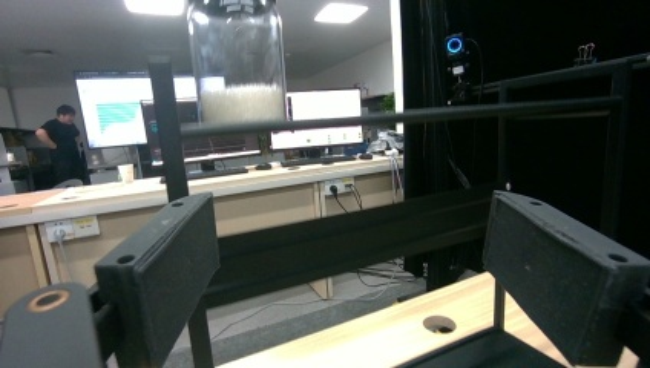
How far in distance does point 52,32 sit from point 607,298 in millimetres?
4822

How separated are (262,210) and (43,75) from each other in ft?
15.854

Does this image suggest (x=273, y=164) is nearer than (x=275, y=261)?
No

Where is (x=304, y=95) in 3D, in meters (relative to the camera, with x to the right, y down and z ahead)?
(-0.124, -0.557, 2.087)

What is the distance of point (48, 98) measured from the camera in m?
4.530

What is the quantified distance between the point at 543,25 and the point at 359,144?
1.240 metres

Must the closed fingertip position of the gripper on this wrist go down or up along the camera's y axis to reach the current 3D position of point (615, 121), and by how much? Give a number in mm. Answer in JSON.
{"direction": "up", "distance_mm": 61}

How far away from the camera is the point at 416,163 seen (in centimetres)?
154.3

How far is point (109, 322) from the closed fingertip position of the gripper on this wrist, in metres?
0.074

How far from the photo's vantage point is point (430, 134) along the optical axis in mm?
1435

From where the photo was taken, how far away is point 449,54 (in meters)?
1.277

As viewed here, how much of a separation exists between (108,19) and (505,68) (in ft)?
12.707

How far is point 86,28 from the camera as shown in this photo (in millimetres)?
3526

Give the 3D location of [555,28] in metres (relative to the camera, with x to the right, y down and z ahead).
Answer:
(0.722, -0.488, 1.029)

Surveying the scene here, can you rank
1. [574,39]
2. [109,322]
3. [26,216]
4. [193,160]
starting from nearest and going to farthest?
[109,322], [574,39], [26,216], [193,160]

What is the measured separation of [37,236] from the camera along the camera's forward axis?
4.054 ft

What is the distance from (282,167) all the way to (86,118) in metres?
2.664

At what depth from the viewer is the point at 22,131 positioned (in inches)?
171.45

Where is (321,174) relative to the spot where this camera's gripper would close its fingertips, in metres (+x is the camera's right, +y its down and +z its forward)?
(-0.024, -0.060, 1.506)

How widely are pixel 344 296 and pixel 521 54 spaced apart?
1399 mm

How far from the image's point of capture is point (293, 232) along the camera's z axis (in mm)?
275

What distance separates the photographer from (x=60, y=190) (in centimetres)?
160.0

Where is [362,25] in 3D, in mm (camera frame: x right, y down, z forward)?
(513, -2131, 4431)

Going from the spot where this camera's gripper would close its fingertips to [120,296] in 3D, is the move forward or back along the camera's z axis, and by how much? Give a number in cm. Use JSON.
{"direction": "back", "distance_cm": 5.0}

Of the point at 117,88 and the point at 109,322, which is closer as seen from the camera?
the point at 109,322

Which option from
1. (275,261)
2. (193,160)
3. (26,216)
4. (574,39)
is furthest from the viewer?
(193,160)

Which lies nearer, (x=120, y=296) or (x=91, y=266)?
(x=120, y=296)
